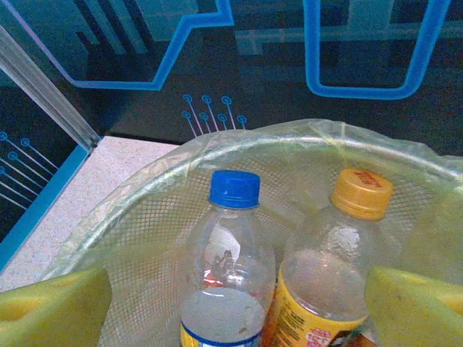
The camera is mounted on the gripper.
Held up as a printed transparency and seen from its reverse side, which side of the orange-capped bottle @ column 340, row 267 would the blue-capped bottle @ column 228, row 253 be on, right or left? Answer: right
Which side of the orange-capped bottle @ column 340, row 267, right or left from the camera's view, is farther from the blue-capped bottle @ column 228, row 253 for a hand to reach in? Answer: right
